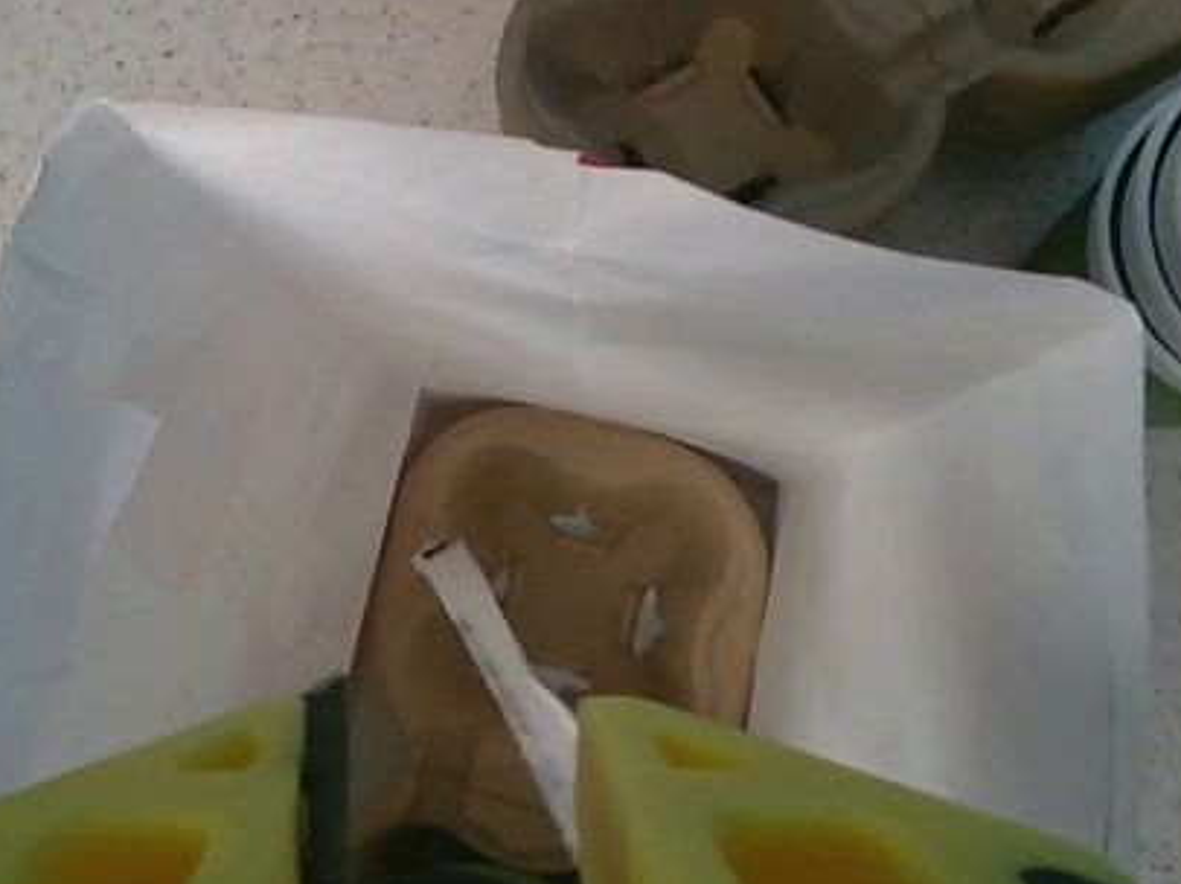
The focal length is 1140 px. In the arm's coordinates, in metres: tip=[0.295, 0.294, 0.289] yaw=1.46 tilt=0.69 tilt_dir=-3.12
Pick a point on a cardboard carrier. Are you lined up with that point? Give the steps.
Cardboard carrier: at (623, 524)
Going straight down, the gripper lands at: (546, 627)
Error right in the picture ≈ 0.025 m
Error up in the picture ≈ 0.031 m
Picture right, in the arm's axes = (cos(yaw), sin(yaw)) = (cos(1.46), sin(1.46)) = (0.111, 0.994)
Picture up, in the arm's axes = (-sin(yaw), cos(yaw)) = (-0.994, 0.111)
Move = error right × picture right + error up × picture up = 0.025 × (0.111, 0.994) + 0.031 × (-0.994, 0.111) = (-0.028, 0.028) m
Target = tip + move = (0.295, 0.294) + (-0.028, 0.028) = (0.267, 0.322) m
Distance to move = √((-0.028)² + 0.028²) = 0.040 m
Lined up (within 0.02 m)? 0.040 ≥ 0.02, so no
